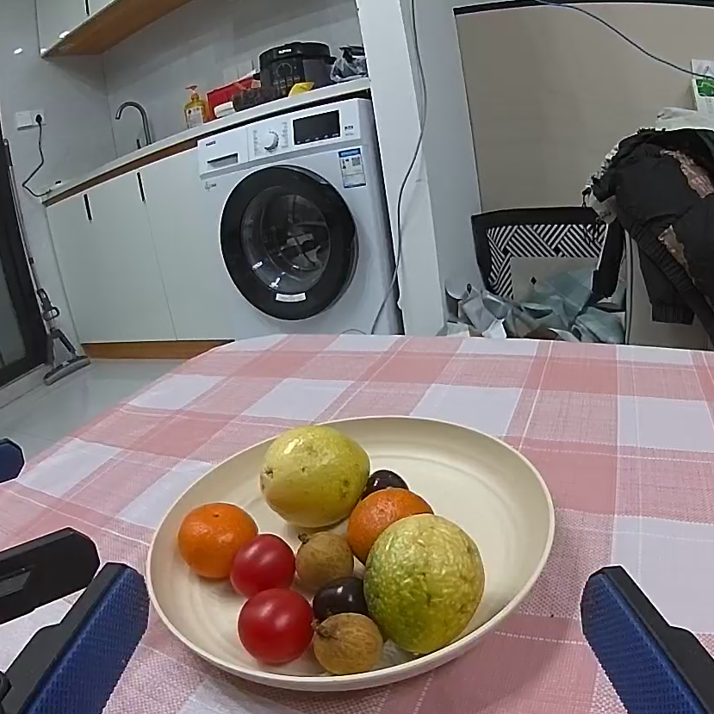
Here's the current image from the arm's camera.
Which horizontal direction does the washing machine at (294, 186) take toward the green fruit at (424, 574) in this image, right or left?
Answer:
right
Which way, up or down in the image, would the red tomato at (276, 617) have to slide to end up at the washing machine at (294, 186)?
Answer:
up
Taking the cream plate at (476, 481) as the fixed target, in which direction, right or left, must the red tomato at (276, 617) travel within the frame?
Answer:
right
Toward the cream plate at (476, 481), does the red tomato at (276, 617) need to move up or down in the image?
Answer:
up
Which direction on screen, down or up, brings the washing machine at (294, 186) to the green fruit at (424, 574)?
Answer:
down
Would a finger opening of 2 centimeters be wide enough for the green fruit at (424, 574)? Answer yes or no.
Answer:
No
